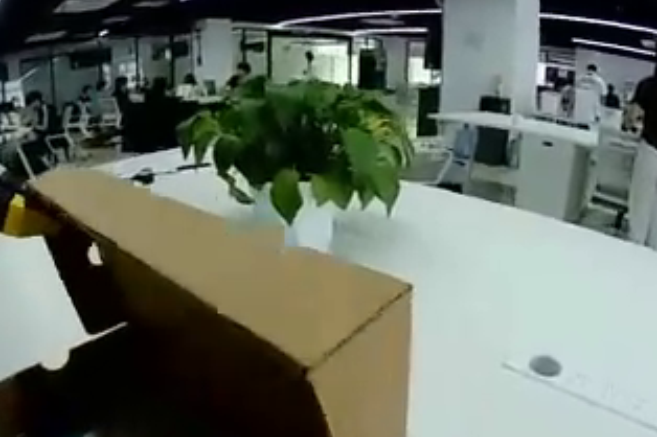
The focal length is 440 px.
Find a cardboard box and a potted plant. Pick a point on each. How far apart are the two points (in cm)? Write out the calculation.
Cardboard box: at (176, 362), depth: about 33.0 cm
Potted plant: at (302, 149), depth: about 62.8 cm
Gap across the image: about 26.6 cm
Depth gap = 62.8 - 33.0 = 29.8 cm
Distance = sqrt(gap across the image^2 + depth gap^2) = sqrt(26.6^2 + 29.8^2) = 39.9 cm
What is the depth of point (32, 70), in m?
4.815
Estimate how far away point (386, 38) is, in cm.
571.0
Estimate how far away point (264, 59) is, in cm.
590.7
